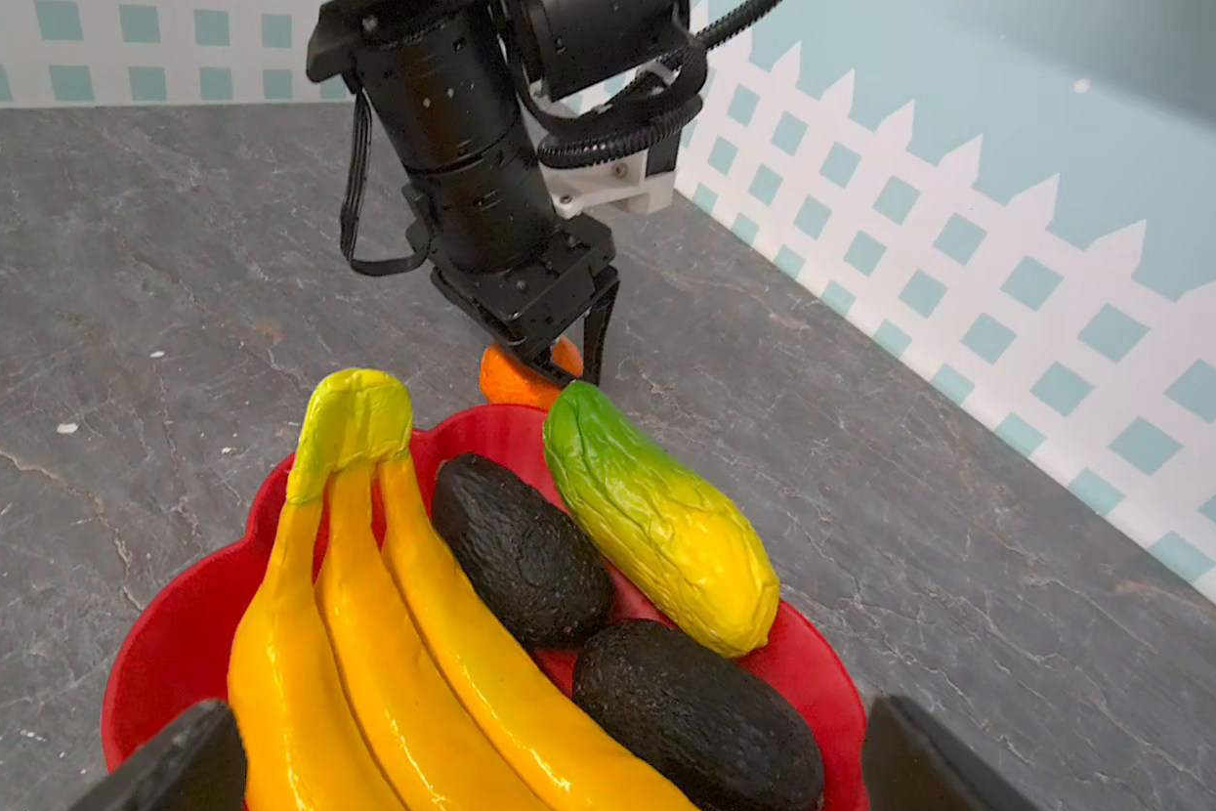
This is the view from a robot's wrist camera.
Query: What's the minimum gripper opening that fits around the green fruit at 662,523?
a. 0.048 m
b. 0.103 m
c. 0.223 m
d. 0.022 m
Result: a
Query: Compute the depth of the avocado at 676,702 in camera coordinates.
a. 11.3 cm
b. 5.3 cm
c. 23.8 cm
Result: c
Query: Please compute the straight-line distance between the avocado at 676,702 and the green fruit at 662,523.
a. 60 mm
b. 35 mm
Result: a
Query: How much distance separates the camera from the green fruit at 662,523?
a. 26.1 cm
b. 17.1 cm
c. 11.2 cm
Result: a
